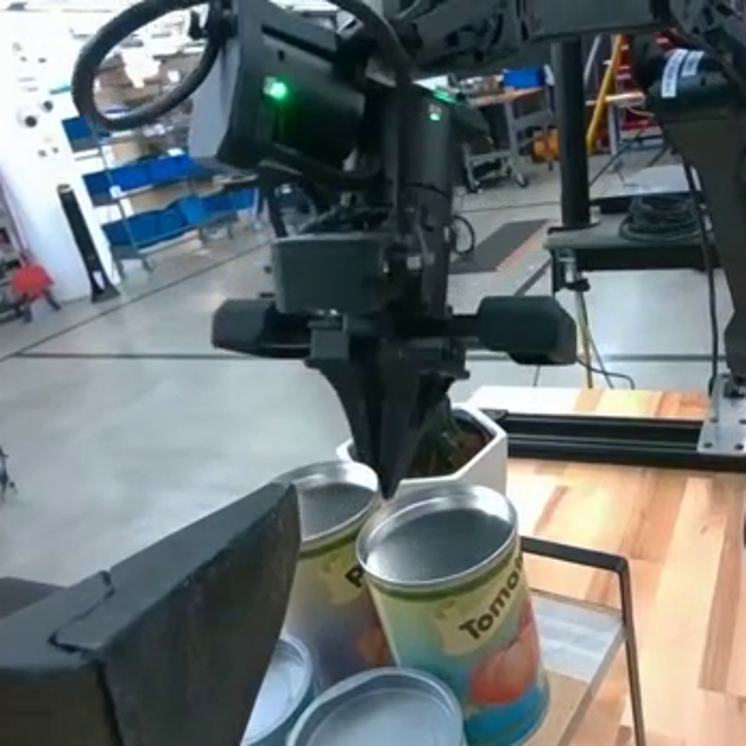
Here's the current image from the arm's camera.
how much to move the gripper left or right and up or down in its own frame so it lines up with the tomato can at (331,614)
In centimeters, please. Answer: Left 6.9 cm, then down 14.2 cm
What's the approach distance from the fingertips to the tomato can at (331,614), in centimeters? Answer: 15.9 cm
